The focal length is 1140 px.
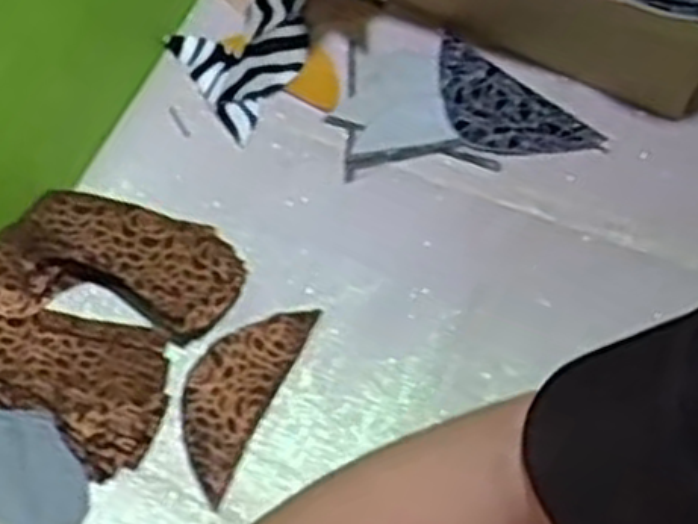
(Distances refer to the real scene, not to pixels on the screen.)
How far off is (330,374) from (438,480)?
0.880 ft

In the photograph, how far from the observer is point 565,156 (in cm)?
74.5

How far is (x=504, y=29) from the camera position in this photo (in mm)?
759

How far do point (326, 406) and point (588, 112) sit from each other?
267 millimetres

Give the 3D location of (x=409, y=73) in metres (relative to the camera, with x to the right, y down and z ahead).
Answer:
(0.042, -0.130, 0.784)

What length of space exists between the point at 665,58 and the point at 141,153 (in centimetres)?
34.2

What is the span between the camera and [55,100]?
71.8 centimetres

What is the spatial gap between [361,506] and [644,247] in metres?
0.355

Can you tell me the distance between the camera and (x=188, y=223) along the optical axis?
707 millimetres

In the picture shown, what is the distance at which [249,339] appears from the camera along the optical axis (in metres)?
0.674

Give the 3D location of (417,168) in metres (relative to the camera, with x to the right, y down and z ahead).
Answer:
(0.044, -0.061, 0.746)

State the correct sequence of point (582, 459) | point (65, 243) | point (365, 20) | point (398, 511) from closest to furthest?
1. point (582, 459)
2. point (398, 511)
3. point (65, 243)
4. point (365, 20)

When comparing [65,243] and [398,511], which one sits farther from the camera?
[65,243]

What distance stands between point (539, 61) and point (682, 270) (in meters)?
0.172

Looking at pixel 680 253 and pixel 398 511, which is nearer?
pixel 398 511

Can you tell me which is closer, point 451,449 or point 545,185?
point 451,449

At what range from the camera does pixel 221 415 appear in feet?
2.135

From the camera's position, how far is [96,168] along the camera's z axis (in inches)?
29.69

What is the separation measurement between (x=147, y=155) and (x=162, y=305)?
12.8 cm

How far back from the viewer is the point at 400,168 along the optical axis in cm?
74.7

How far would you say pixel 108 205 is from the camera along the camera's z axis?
70.5 centimetres

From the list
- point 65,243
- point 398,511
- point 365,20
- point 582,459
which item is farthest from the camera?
point 365,20

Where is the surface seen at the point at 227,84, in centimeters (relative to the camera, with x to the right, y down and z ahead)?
(-8.4, -12.3, 77.8)
